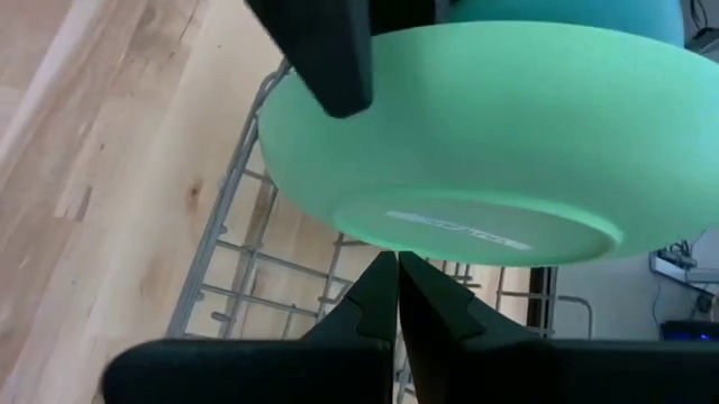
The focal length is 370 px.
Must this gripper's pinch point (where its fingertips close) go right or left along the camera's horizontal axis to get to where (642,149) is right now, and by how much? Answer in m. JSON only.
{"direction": "right", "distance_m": 0.064}

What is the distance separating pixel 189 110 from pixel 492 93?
0.927 ft

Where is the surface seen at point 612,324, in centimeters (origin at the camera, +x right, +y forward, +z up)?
(128.9, 184.0, -61.9)

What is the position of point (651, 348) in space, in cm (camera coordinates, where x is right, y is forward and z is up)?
(2.8, 3.5, -1.4)

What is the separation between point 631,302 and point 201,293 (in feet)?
7.675

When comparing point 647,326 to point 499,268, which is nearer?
point 499,268

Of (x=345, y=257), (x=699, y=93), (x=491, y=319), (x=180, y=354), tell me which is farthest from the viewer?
(x=345, y=257)

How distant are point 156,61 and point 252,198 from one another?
0.453 feet

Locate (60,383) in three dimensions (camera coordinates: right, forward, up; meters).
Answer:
(-0.205, 0.244, -0.122)

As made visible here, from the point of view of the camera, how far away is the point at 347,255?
0.355 meters

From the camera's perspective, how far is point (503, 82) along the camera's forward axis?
0.311 ft

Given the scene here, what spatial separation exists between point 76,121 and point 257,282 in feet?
0.606

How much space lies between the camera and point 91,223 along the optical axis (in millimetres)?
265

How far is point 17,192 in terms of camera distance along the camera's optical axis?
9.78 inches

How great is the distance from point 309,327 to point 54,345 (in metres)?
0.184

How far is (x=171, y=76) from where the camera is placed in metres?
0.304

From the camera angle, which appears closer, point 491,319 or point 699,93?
point 491,319

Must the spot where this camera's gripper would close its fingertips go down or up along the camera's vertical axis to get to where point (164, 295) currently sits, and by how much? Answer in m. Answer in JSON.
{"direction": "down", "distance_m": 0.053}

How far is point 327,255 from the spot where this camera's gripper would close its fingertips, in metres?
0.242

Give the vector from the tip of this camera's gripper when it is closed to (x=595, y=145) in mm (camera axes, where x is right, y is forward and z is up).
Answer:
(53, -12, 34)

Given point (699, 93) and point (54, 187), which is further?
point (54, 187)

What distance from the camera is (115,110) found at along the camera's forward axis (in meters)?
0.282

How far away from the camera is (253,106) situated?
1.086 ft

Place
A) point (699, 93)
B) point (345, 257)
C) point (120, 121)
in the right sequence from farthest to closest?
1. point (345, 257)
2. point (120, 121)
3. point (699, 93)

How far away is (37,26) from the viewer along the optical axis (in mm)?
267

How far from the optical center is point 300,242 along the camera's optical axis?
0.335 m

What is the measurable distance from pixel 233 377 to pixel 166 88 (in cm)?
32.7
